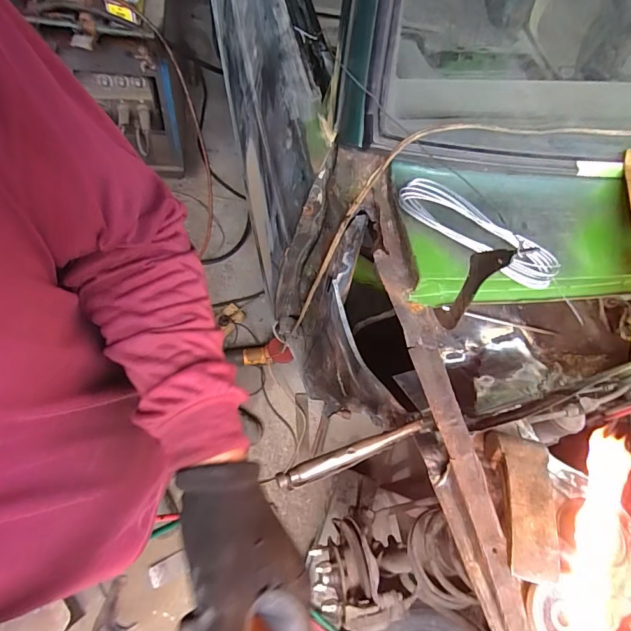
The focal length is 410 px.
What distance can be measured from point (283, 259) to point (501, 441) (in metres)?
0.41

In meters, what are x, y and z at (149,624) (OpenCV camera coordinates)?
(-0.495, 0.922, 1.178)

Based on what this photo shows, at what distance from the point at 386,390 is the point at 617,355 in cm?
34.6

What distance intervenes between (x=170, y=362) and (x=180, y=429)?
0.165 feet

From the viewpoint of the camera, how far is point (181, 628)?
0.941ft

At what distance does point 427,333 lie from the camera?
20.09 inches

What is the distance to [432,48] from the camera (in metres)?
0.57

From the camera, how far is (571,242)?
1.809 feet

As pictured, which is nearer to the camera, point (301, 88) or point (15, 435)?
point (15, 435)

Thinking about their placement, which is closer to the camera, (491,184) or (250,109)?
(491,184)

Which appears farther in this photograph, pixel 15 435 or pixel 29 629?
pixel 29 629

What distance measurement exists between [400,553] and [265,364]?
0.78 m

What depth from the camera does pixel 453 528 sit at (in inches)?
17.88

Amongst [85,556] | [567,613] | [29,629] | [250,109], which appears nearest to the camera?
[85,556]

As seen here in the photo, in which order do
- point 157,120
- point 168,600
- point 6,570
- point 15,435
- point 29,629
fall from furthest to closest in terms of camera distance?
point 157,120, point 168,600, point 29,629, point 6,570, point 15,435

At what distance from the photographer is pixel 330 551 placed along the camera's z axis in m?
0.92

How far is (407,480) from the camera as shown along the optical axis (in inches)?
56.30

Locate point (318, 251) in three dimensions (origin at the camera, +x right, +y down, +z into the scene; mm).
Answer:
(4, -107, 693)

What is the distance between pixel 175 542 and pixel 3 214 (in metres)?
1.29

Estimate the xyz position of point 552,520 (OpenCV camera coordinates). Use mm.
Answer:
(250, 217, 435)

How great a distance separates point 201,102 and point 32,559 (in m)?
2.03

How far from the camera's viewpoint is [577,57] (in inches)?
22.24

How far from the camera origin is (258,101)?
75.8cm
